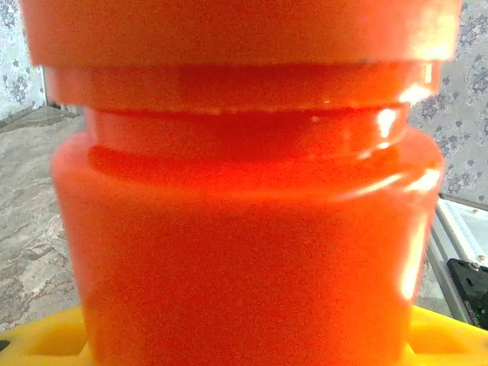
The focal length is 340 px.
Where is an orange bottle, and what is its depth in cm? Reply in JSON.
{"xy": [247, 184], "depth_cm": 4.5}
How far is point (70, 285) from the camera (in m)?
0.346
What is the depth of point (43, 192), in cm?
45.1
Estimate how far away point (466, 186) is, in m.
0.671
